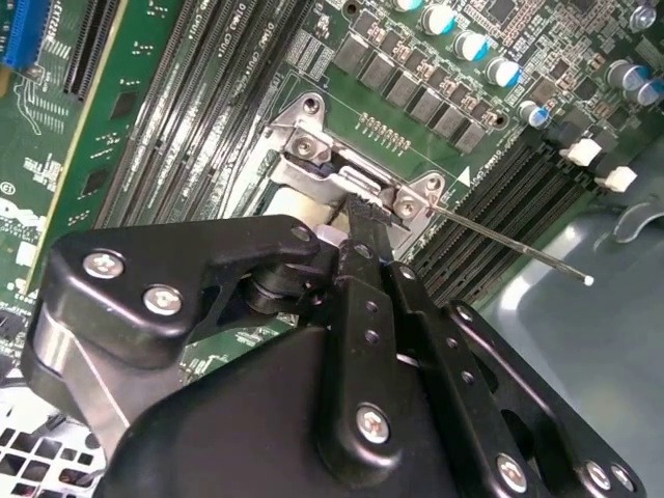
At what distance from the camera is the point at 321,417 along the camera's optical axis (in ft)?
0.214

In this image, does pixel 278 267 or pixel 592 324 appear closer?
pixel 278 267

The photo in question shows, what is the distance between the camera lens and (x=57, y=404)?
2.94 inches

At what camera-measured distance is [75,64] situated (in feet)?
0.411

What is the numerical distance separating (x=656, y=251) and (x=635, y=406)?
5.4 centimetres

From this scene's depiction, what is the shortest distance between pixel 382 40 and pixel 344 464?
12.4 centimetres

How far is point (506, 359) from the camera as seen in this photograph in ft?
0.348

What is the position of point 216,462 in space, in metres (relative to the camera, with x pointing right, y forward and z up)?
(-0.015, 0.052, -0.028)

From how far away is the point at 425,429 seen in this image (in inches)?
2.97

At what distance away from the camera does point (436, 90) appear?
0.142 m

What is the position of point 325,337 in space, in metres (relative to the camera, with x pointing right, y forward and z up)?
(-0.001, 0.084, -0.018)

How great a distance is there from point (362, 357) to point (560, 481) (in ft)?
0.160

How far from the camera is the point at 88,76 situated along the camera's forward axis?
0.126m

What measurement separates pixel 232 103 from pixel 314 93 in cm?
2.8

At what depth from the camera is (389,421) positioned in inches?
2.52

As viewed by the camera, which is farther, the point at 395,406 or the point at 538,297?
the point at 538,297

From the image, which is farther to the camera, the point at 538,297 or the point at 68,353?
the point at 538,297
